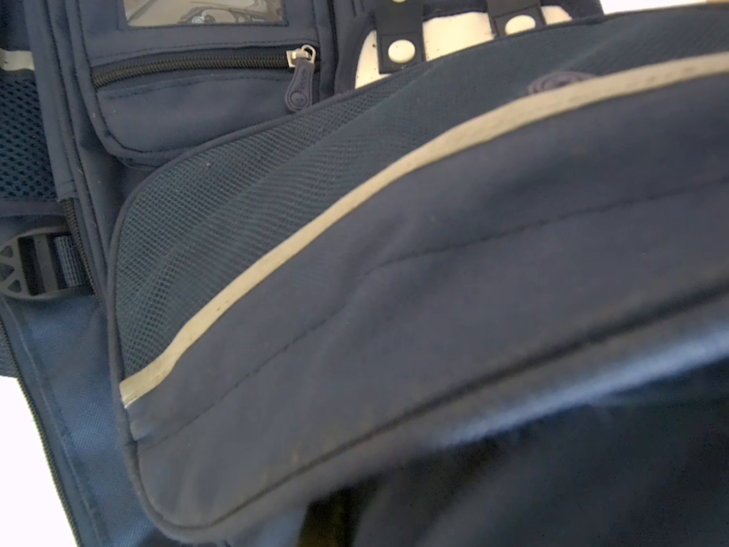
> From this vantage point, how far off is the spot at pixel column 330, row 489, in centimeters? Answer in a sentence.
I'd say 6.8 cm.
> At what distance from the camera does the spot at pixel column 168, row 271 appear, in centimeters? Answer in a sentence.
I'd say 12.8 cm.
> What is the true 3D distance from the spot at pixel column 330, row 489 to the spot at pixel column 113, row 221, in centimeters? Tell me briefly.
Approximately 16.1 cm.
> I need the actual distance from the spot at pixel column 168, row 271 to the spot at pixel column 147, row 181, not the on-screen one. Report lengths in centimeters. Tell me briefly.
approx 4.0 cm
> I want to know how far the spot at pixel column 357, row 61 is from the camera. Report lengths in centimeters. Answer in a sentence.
It's 15.7 cm away.
